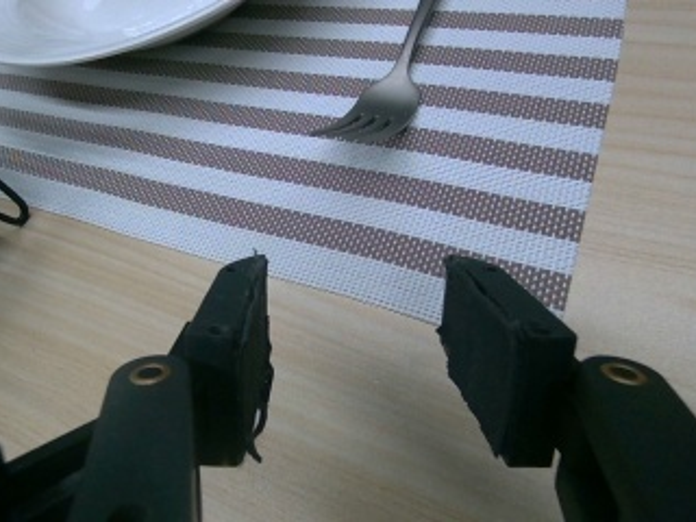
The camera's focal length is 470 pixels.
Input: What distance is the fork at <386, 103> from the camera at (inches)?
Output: It's about 7.0 in away.
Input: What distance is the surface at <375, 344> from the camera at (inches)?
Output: It's about 5.4 in away.
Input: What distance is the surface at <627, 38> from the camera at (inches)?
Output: It's about 7.1 in away.
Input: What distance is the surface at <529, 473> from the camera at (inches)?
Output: It's about 4.6 in away.
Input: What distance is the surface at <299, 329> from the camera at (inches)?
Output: It's about 5.6 in away.
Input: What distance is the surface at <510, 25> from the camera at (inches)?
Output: It's about 7.6 in away.
